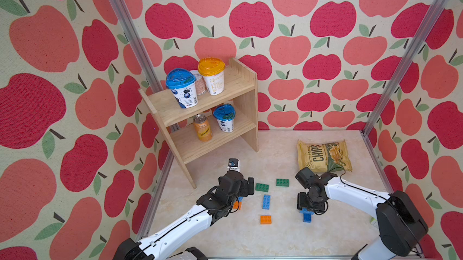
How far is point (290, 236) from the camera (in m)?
0.843
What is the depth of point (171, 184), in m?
1.010
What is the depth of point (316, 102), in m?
1.126
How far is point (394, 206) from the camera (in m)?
0.509
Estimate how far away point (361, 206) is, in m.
0.537
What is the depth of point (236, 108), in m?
1.041
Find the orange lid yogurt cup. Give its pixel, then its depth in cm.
(215, 86), 72.9 cm
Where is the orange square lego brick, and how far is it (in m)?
(264, 220), 0.871 m
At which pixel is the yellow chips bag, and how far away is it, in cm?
(321, 157), 100.8 cm
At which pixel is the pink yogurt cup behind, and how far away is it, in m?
(200, 87), 0.748 m
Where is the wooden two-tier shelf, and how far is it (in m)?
(241, 84), 0.807 m
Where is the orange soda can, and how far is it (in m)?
(204, 132), 0.848 m
